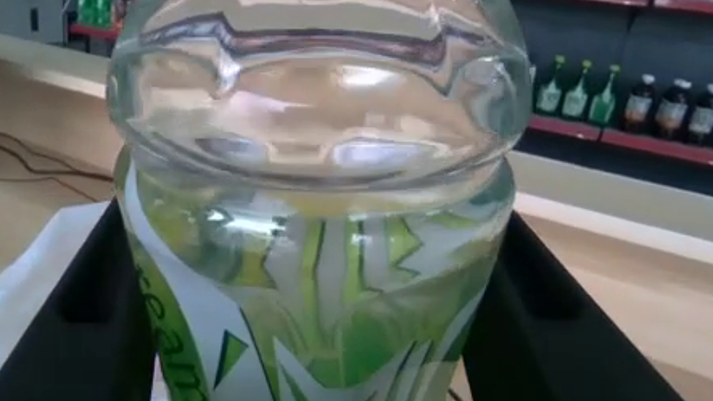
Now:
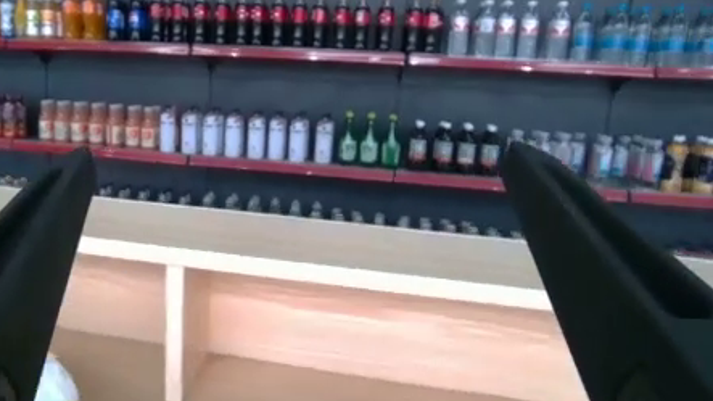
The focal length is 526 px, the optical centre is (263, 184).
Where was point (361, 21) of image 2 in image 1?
out of view
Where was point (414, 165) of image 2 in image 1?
[629, 125]
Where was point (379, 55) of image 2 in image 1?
out of view
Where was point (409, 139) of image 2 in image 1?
[629, 95]
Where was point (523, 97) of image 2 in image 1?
out of view
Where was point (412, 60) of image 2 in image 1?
[657, 2]
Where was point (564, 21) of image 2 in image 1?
out of view
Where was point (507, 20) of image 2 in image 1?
out of view
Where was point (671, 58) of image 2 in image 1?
out of view
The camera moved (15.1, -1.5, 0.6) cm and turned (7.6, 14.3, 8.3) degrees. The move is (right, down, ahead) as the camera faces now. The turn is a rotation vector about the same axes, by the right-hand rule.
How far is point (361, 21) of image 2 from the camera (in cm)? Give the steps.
Match in image 1: out of view, so can't triangulate
Estimated depth ~ 188.4 cm
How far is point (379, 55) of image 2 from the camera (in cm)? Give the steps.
Match in image 1: out of view, so can't triangulate
Estimated depth ~ 187.6 cm
